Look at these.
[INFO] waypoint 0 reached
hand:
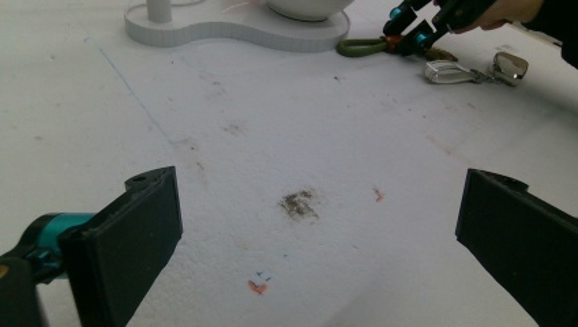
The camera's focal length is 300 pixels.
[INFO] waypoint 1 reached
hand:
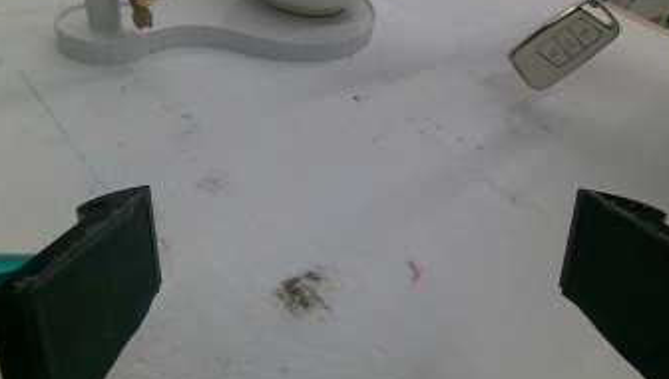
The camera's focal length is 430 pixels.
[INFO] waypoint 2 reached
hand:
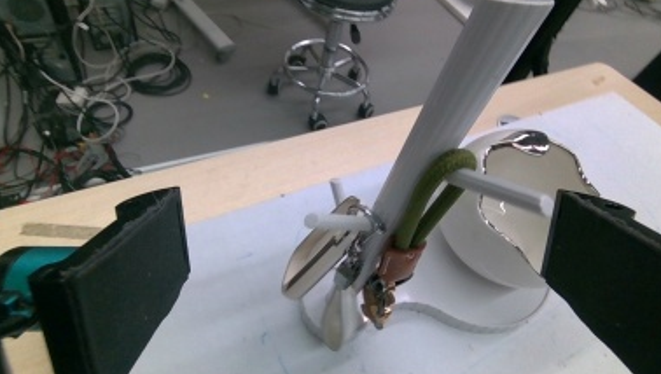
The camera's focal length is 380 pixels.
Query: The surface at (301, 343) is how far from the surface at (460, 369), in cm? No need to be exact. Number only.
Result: 13
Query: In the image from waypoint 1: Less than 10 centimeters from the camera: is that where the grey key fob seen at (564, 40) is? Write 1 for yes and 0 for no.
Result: 0
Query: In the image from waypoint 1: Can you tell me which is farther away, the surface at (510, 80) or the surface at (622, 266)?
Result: surface at (510, 80)
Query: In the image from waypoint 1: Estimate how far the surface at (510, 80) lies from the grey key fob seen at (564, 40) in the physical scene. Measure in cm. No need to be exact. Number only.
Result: 5
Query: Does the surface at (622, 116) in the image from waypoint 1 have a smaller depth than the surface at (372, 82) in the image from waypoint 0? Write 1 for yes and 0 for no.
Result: 0
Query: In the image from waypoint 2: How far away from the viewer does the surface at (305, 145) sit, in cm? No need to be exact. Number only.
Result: 44
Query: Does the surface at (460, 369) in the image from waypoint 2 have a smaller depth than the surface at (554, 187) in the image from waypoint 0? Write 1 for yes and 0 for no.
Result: 0
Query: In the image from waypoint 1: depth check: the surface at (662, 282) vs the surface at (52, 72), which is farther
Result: surface at (52, 72)
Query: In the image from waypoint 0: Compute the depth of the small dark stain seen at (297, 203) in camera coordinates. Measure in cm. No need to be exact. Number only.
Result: 18
